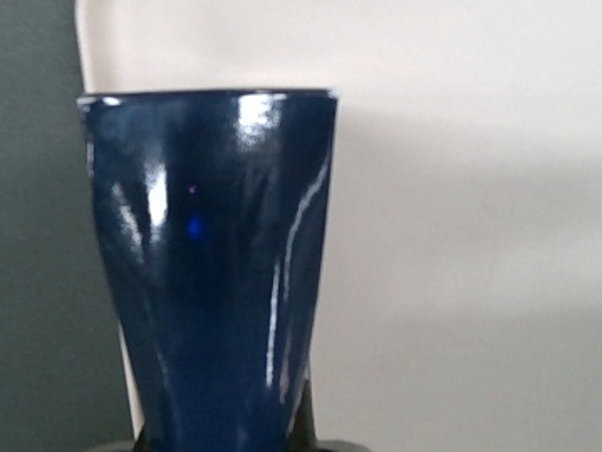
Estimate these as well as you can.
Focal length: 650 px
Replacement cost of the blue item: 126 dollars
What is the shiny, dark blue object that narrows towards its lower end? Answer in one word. Cup
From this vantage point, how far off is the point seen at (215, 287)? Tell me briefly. Somewhere near 11 cm.
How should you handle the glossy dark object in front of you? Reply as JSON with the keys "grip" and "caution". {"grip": "firm but gentle, around the narrower part", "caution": "the smooth surface may be slippery and it may be breakable, so avoid knocking or dropping it"}
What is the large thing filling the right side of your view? It is a smooth, off-white surface, though exactly what it belongs to isn't clear.
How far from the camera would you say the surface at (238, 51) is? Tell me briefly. I'd estimate 22 cm.
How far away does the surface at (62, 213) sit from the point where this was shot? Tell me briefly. The camera is 23 cm from the surface at (62, 213).
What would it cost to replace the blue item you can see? 126 dollars
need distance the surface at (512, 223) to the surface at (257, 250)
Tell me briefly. approx 16 cm
